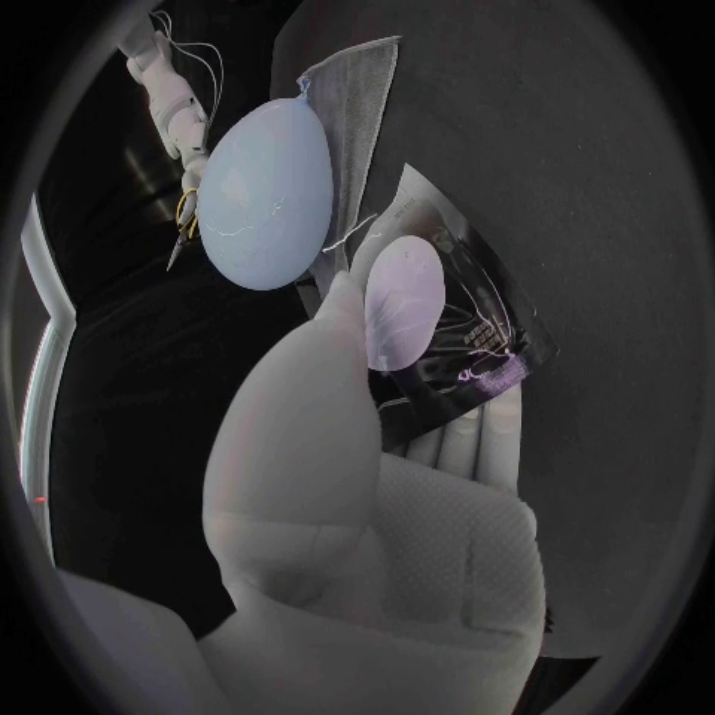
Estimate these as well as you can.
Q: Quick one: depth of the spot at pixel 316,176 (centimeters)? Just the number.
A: 17.9
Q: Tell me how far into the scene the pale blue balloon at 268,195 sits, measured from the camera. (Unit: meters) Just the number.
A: 0.164
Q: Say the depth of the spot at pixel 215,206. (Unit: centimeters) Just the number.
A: 15.6
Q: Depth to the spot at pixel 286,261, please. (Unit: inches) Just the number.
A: 8.3
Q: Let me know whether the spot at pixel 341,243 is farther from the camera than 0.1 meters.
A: Yes
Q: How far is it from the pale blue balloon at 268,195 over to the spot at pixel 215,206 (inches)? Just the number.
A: 2.4
